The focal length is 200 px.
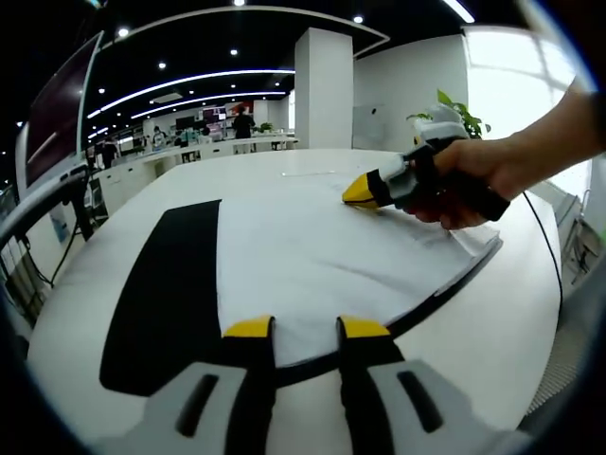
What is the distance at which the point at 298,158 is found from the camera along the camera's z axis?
2.405ft

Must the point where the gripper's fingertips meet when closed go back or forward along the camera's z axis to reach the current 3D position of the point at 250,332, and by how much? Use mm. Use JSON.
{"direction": "back", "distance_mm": 30}

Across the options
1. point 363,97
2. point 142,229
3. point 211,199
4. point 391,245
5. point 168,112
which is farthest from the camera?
point 168,112

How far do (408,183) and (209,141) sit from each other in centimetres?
332.4

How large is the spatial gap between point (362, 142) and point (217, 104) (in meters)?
5.26

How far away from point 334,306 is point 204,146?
93.53 inches

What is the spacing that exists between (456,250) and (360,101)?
13.183ft

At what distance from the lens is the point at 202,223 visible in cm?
25.4

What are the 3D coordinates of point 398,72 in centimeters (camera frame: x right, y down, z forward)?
(149.8, -249.2, 222.5)

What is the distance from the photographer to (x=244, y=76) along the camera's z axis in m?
4.46

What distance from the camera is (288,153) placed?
0.91 m

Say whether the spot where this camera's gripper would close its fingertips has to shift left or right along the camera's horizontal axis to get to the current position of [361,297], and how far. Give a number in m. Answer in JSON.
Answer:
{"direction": "right", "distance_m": 0.037}

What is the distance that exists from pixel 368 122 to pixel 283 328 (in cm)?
366.3

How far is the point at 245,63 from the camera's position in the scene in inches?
137.79

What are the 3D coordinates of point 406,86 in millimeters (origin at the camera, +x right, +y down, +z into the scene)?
(1551, -2145, 2190)

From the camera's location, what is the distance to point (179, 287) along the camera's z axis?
144 mm

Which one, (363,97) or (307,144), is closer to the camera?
(307,144)

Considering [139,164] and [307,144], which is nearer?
[139,164]

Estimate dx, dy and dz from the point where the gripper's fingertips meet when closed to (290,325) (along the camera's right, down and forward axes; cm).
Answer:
(-1.3, 0.5, 0.2)

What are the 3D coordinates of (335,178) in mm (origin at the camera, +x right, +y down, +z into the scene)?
(71, -113, 454)

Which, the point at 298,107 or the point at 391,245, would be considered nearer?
the point at 391,245

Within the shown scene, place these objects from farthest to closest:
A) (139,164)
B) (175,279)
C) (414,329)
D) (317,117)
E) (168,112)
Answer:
1. (168,112)
2. (317,117)
3. (139,164)
4. (175,279)
5. (414,329)

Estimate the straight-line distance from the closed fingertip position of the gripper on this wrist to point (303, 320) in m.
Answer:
0.007

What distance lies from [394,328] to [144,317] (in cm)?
19.1

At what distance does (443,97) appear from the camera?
611 mm

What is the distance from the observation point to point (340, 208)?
271mm

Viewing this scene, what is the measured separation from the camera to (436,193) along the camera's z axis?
194 mm
